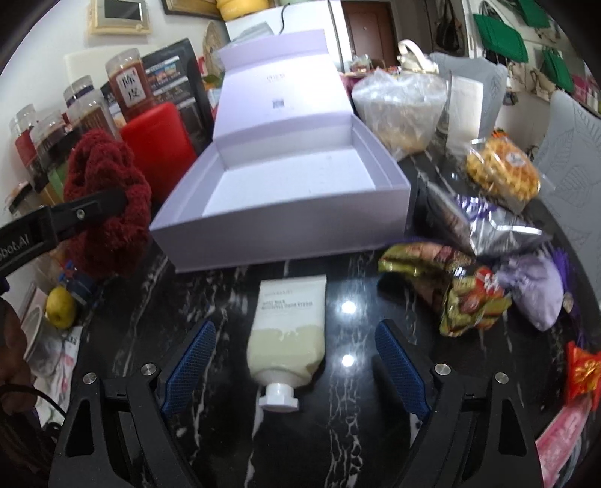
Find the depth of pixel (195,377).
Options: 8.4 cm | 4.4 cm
8.4 cm
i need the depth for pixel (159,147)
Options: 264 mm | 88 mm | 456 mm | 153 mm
264 mm
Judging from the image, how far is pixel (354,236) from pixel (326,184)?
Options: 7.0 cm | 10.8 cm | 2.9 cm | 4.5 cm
10.8 cm
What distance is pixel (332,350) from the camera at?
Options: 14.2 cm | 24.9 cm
14.2 cm
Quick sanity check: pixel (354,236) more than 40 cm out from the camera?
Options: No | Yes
No
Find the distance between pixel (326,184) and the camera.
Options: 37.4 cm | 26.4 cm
26.4 cm
